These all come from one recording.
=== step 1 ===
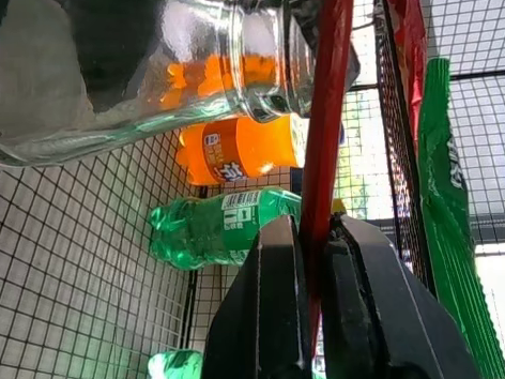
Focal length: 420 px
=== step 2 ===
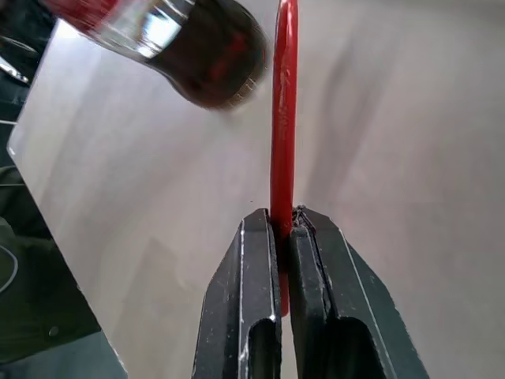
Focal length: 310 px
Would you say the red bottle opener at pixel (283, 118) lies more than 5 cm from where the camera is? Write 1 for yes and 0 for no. 1
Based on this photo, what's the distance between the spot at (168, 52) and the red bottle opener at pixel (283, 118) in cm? 9
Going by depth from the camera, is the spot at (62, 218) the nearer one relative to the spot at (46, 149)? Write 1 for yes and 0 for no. 1
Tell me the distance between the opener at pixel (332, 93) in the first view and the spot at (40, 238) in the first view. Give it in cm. 21
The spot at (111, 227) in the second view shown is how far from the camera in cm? 23
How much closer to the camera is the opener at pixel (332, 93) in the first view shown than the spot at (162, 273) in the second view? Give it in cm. 11
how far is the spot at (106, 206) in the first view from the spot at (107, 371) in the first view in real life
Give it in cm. 11
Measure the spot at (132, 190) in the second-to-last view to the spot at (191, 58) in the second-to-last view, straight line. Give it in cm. 24
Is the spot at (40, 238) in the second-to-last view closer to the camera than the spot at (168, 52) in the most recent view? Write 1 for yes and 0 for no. 0
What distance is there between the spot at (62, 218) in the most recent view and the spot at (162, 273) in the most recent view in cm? 18
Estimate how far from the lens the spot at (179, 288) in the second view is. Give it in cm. 17
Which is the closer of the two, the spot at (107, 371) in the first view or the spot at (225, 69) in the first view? spot at (225, 69) in the first view
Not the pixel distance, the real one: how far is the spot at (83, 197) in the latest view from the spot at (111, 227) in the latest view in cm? 7
